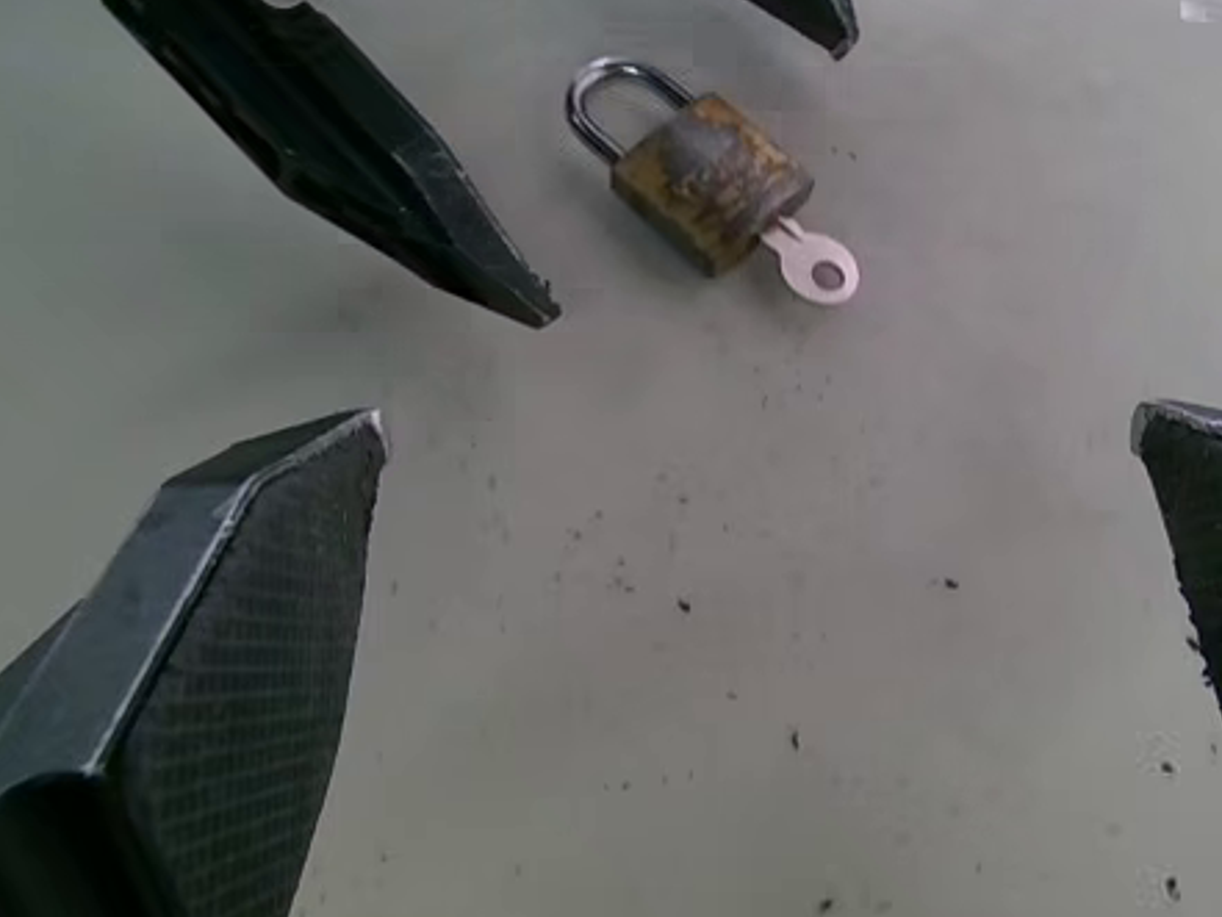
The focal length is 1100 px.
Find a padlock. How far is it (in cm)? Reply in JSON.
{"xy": [707, 175], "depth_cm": 17.6}
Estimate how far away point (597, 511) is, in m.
0.162
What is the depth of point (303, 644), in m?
0.081
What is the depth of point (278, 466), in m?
0.079
